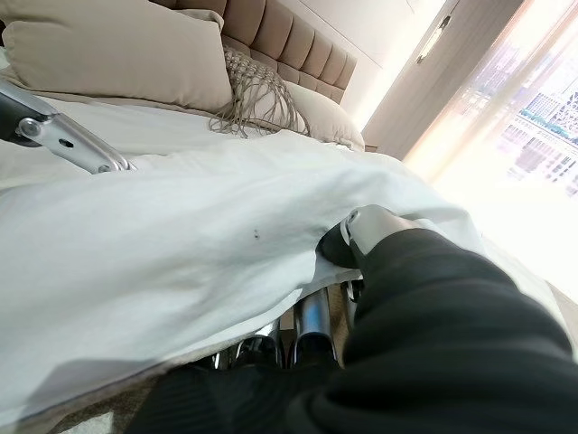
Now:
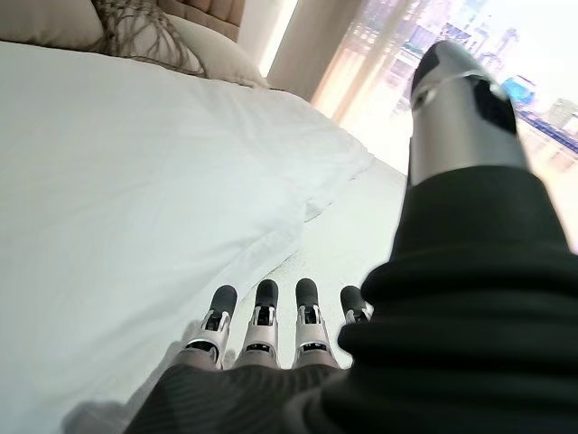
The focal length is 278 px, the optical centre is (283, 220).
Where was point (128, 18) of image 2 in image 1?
[254, 86]
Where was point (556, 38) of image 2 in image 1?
out of view
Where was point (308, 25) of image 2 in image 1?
[411, 88]
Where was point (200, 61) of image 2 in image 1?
[306, 123]
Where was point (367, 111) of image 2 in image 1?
[467, 175]
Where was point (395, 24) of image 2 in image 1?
[510, 91]
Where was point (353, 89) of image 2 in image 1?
[453, 150]
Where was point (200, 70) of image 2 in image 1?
[305, 131]
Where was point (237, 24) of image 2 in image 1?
[343, 88]
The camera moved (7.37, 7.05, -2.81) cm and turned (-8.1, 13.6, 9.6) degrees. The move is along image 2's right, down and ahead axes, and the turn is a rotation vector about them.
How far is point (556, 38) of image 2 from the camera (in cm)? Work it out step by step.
Match in image 1: out of view, so can't triangulate
Depth by eye ≈ 165.6 cm
